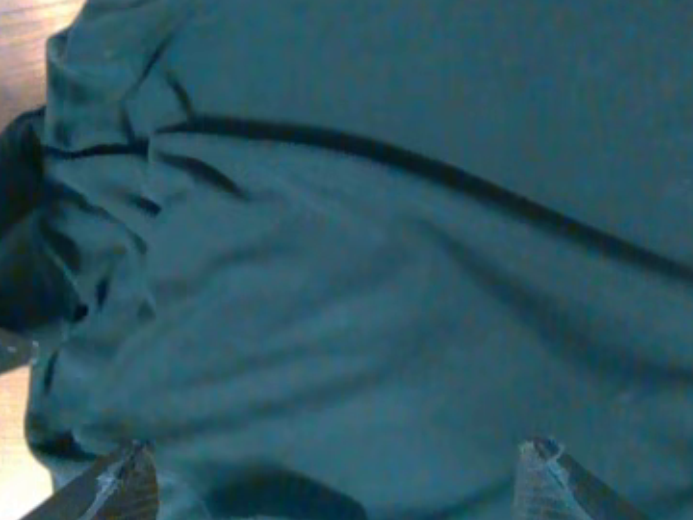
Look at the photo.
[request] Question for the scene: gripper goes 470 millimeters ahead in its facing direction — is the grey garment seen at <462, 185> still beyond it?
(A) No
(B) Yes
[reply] (A) No
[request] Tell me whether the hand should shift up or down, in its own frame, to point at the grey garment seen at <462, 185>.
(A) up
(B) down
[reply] (B) down
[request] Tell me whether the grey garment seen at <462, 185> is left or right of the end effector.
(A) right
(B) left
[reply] (A) right
